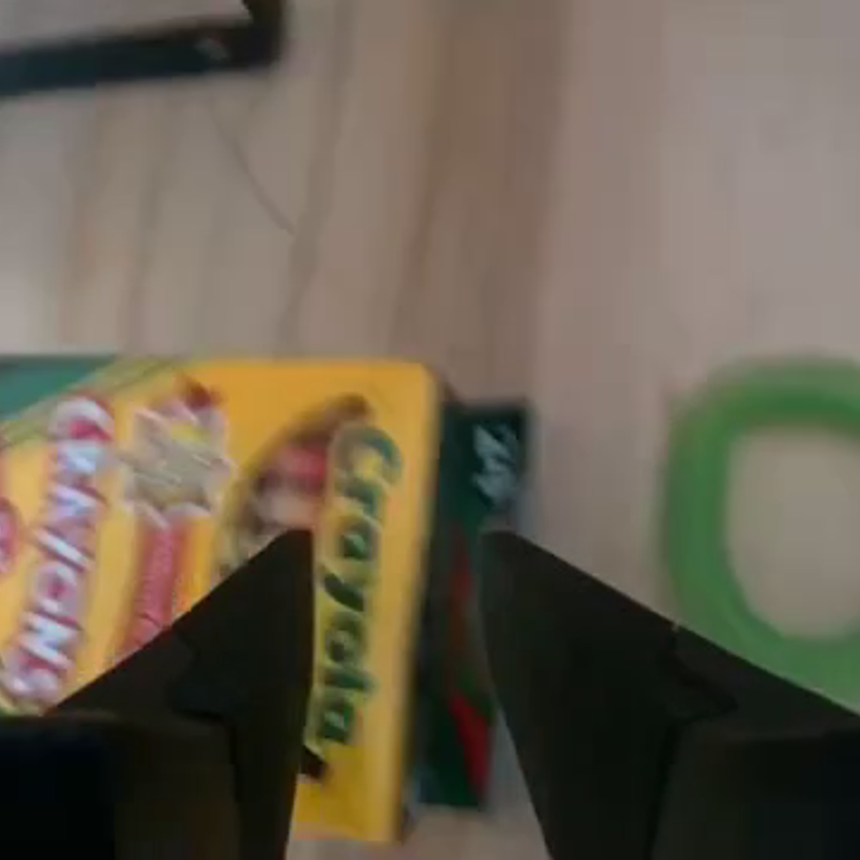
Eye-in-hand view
Input: How far from the tips of my gripper is the yellow crayon box located at [194, 562]? Reply in plain English.
Output: Roughly 3.8cm.
